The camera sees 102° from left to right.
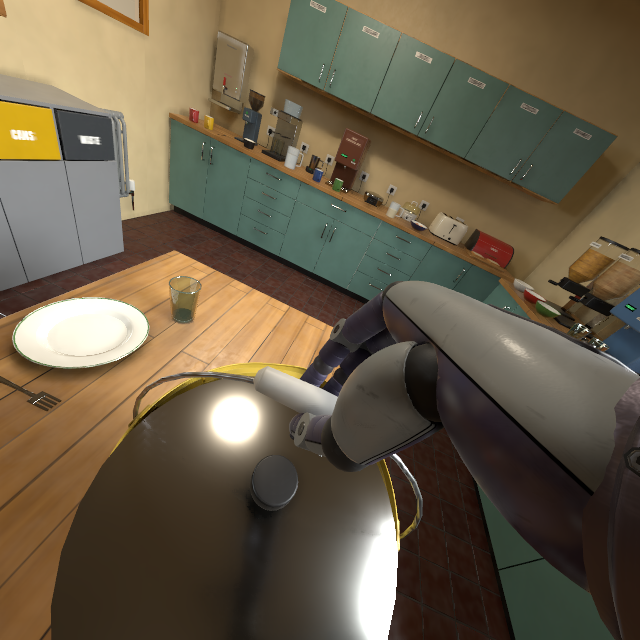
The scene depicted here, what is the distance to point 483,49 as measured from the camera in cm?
202.7

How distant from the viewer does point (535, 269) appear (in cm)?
270.3

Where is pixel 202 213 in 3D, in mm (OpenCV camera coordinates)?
(-1232, -1116, 2687)

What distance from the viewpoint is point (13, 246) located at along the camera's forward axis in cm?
135.0

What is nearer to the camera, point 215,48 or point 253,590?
point 253,590

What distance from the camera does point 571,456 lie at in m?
0.042

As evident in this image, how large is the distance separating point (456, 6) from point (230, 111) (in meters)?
2.113

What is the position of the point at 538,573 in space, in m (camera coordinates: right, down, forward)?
(0.855, 0.992, 1.003)

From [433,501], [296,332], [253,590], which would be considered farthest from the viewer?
[433,501]

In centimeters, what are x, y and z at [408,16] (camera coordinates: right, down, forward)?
(70.3, -241.2, 203.7)

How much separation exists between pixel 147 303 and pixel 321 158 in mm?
2624

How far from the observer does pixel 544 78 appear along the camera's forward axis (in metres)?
2.024

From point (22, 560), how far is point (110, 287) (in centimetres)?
57.8

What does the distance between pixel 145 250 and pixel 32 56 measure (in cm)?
113.3

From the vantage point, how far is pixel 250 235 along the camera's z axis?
2.678 metres

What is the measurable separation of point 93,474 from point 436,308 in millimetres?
560

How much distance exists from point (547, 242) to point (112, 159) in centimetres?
371.8

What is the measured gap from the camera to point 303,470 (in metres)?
0.243

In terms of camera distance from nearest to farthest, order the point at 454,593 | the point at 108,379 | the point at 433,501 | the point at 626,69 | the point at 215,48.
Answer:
1. the point at 108,379
2. the point at 454,593
3. the point at 433,501
4. the point at 626,69
5. the point at 215,48

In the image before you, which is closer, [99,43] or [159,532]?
[159,532]

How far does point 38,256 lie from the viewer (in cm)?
147.9

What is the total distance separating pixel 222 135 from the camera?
2.356m
